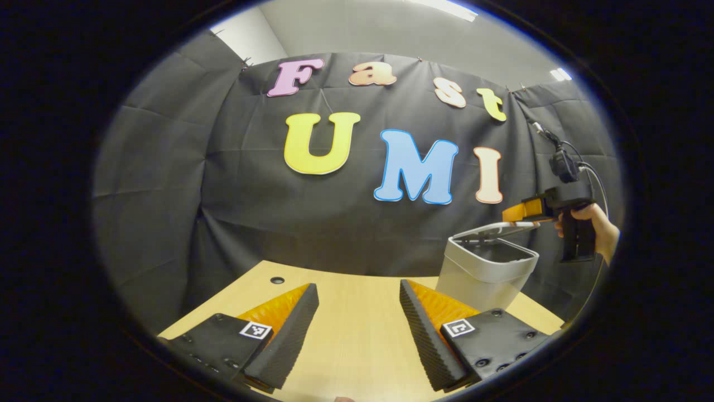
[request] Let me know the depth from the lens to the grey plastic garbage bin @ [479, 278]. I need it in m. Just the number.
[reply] 0.286
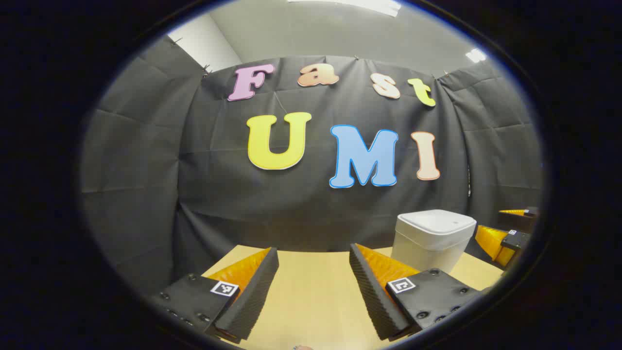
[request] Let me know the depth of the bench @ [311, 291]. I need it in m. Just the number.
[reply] 0.416
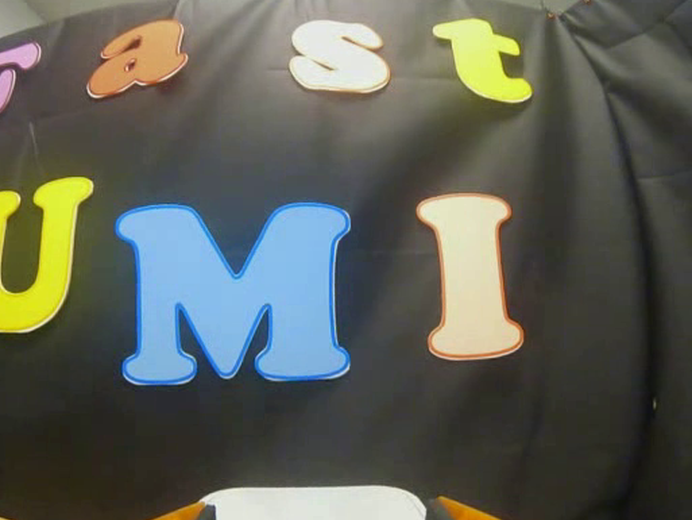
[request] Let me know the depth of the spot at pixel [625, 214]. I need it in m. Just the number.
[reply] 0.704
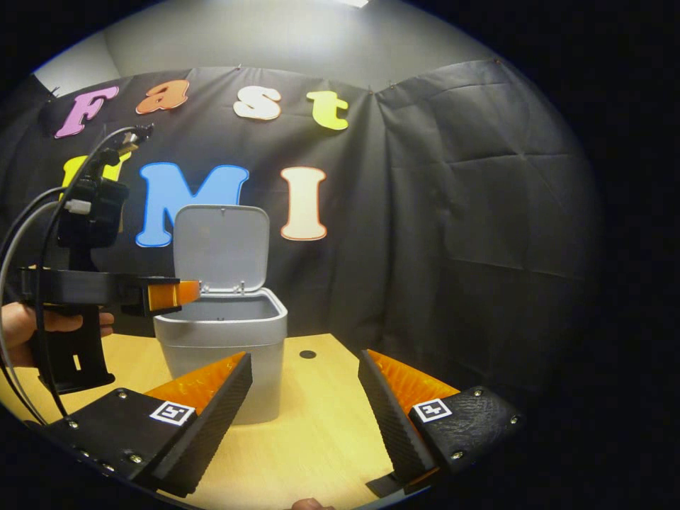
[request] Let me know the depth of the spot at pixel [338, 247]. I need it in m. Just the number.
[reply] 0.837
